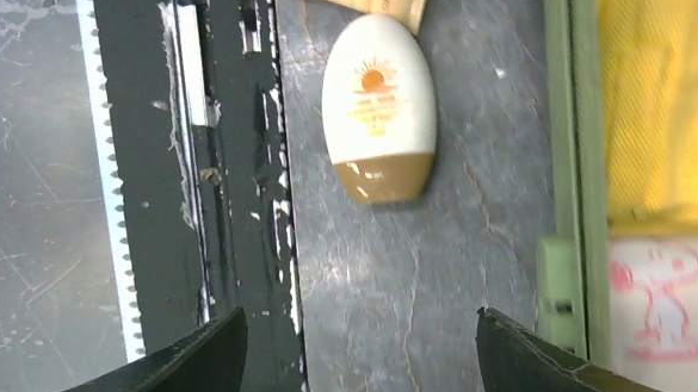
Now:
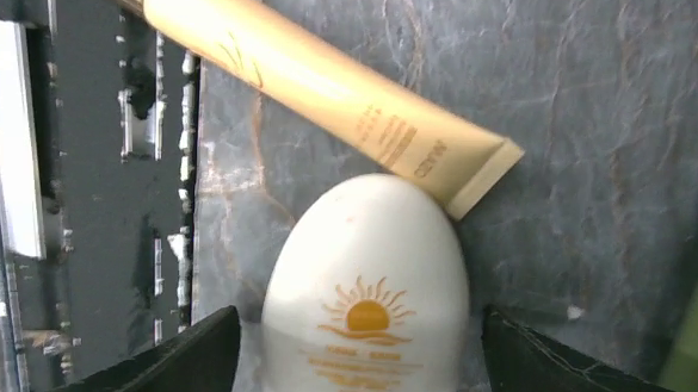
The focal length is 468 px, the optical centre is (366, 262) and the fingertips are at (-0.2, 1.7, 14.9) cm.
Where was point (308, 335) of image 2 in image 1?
[344, 102]
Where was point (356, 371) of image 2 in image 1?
[372, 111]
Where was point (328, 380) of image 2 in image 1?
[360, 122]
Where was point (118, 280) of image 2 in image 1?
[246, 126]
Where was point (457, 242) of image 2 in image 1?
[414, 38]
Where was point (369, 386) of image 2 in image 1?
[381, 118]
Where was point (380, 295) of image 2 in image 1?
[375, 65]
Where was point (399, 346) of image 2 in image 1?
[391, 90]
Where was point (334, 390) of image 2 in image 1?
[364, 126]
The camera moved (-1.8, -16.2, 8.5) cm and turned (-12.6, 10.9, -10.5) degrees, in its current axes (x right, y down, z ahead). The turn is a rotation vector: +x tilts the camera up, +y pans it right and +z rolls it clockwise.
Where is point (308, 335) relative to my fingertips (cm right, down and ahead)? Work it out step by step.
Match in image 1: (344, 102)
Lens distortion: small
Corrected for the turn = (344, 102) rotated by (12.6, -10.9, 10.5) degrees = (290, -40)
Shift in y = -40 - 335 = -375 px
Pixels from centre = -40 - 262 = -302 px
Depth = (focal length · move down - pixels from centre · move ahead) / shift = (468 · (-16.2) - (-302) · 8.5) / (-375) = (-7581.6 - (-2567)) / (-375) = -5014.6 / (-375) = 13.4 cm
Right of the camera = (x - centre x) · depth / focal length = (308 - 366) · 13.4 / 468 = -1.7 cm
Down from the camera = (y - centre y) · depth / focal length = (335 - 262) · 13.4 / 468 = 2.1 cm
From the fingertips = (right, down, depth) - fingertips = (-1.7, 2.1, 13.4) - (-0.2, 1.7, 14.9) = (-1.5, 0.4, -1.5) cm
Between the fingers? yes
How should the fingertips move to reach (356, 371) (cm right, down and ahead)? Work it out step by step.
Match in image 1: (372, 111)
Lens distortion: small
Corrected for the turn = (372, 111) rotated by (12.6, -10.9, 10.5) degrees = (319, -20)
Shift in y = -20 - 371 = -391 px
Pixels from centre = -20 - 262 = -282 px
Depth = (focal length · move down - pixels from centre · move ahead) / shift = (468 · (-16.2) - (-282) · 8.5) / (-391) = (-7581.6 - (-2397)) / (-391) = -5184.6 / (-391) = 13.3 cm
Right of the camera = (x - centre x) · depth / focal length = (356 - 366) · 13.3 / 468 = -0.3 cm
Down from the camera = (y - centre y) · depth / focal length = (371 - 262) · 13.3 / 468 = 3.1 cm
From the fingertips = (right, down, depth) - fingertips = (-0.3, 3.1, 13.3) - (-0.2, 1.7, 14.9) = (-0.1, 1.4, -1.6) cm
Between the fingers? yes
